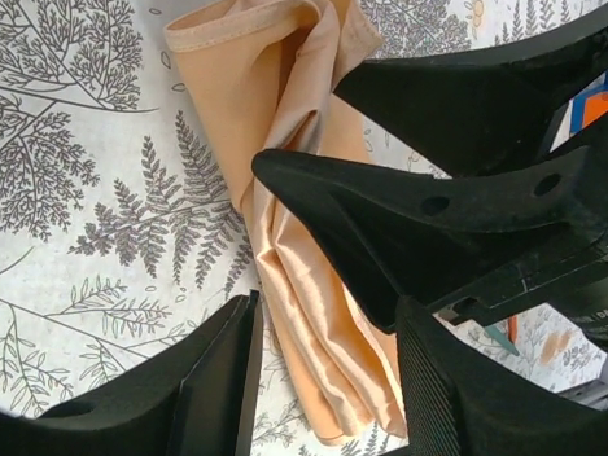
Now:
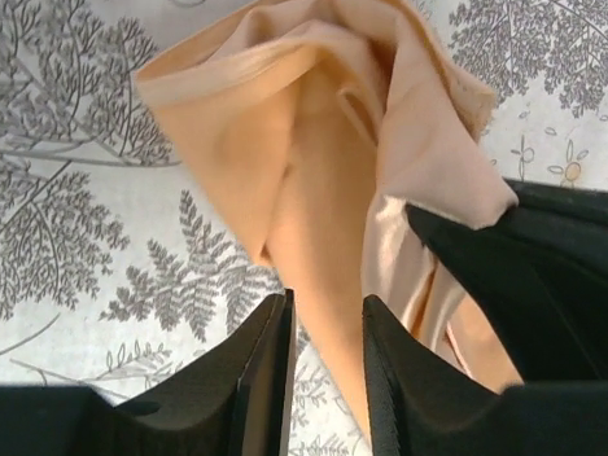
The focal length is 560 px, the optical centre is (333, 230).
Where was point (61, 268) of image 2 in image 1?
[39, 202]
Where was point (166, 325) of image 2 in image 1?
[124, 261]
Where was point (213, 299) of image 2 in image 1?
[164, 237]
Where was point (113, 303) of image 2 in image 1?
[81, 238]
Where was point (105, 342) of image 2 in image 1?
[71, 276]
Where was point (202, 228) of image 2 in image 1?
[159, 171]
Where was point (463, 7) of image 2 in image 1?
hidden
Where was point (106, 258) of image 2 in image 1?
[79, 194]
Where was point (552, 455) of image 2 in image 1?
on the gripper
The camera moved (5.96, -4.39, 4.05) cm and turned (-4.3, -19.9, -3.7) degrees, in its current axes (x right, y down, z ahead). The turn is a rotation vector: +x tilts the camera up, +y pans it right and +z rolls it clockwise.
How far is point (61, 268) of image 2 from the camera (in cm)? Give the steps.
Match in image 1: (39, 202)
Lens distortion: small
Without the rotation = (39, 202) rotated by (4.3, 19.9, 3.7) degrees = (258, 153)
Parallax in x = 258 - 61 = 197 px
Pixels from centre = 258 - 333 = -75 px
Depth = (focal length × move right - pixels from centre × move ahead) / parallax = (560 × 5.96 - (-75) × 4.05) / 197 = (3337.6 - (-303.75)) / 197 = 3641.35 / 197 = 18.5 cm
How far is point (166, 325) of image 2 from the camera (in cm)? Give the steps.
Match in image 1: (124, 261)
Lens distortion: small
Without the rotation = (124, 261) rotated by (4.3, 19.9, 3.7) degrees = (327, 211)
Parallax in x = 327 - 166 = 161 px
Pixels from centre = 327 - 333 = -6 px
Depth = (focal length × move right - pixels from centre × move ahead) / parallax = (560 × 5.96 - (-6) × 4.05) / 161 = (3337.6 - (-24.3)) / 161 = 3361.9 / 161 = 20.9 cm
